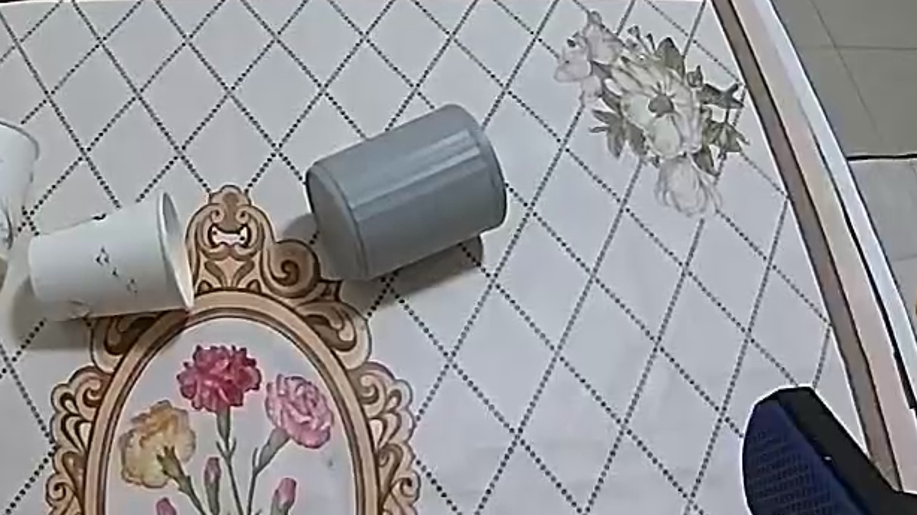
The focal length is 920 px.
**Question:** Not the length, the width: how wide is the white cup at (121, 264)?
A) 3.5 cm
B) 5.6 cm
**Answer:** B) 5.6 cm

**Question:** In this picture, how far from the camera is the white cup at (121, 264)?
A) 225.5 cm
B) 474.3 cm
C) 107.2 cm
D) 51.0 cm
**Answer:** D) 51.0 cm

